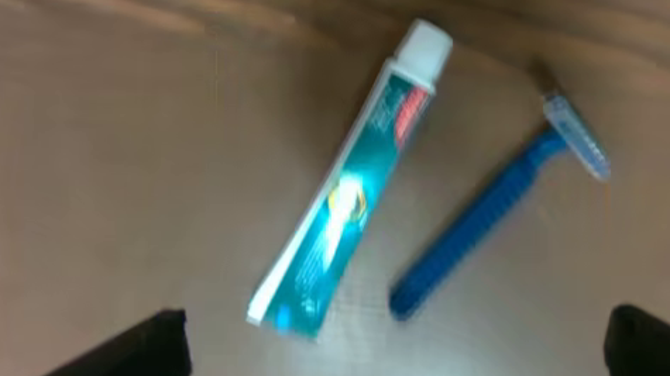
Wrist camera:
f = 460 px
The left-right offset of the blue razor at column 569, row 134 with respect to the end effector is 0.080 meters right.
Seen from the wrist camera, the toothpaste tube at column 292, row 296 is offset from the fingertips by 0.041 meters left.
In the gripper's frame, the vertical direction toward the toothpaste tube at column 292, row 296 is down.
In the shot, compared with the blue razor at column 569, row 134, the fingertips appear lower.
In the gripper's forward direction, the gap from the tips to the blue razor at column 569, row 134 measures 0.116 meters.
